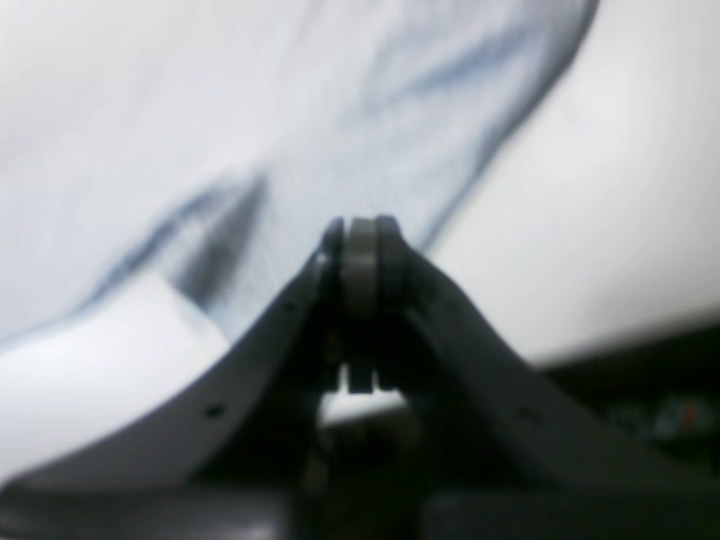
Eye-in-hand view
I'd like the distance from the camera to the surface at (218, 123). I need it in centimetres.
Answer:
24.6 cm
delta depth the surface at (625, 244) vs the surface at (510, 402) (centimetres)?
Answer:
8.7 cm
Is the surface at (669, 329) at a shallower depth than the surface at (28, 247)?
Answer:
yes
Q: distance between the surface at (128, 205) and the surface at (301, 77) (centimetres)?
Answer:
14.0 cm
